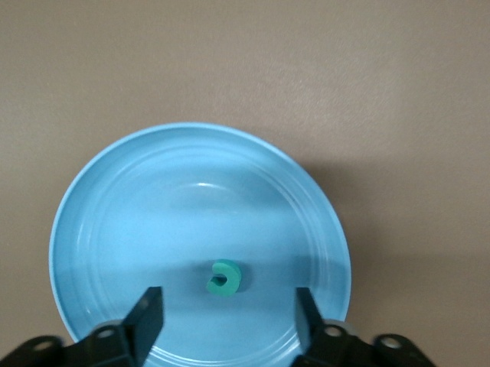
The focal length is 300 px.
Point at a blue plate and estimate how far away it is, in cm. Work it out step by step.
Pixel: (115, 176)
Edge pixels: (50, 245), (347, 245)
Apparent size = 347 - 50 = 297 px
Physical size ≈ 19.3 cm
Depth = focal length · physical size / apparent size = 300 · 19.3 / 297 = 19.5 cm
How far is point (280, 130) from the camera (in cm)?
19.7
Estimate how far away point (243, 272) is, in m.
0.209
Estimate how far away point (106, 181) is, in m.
0.201
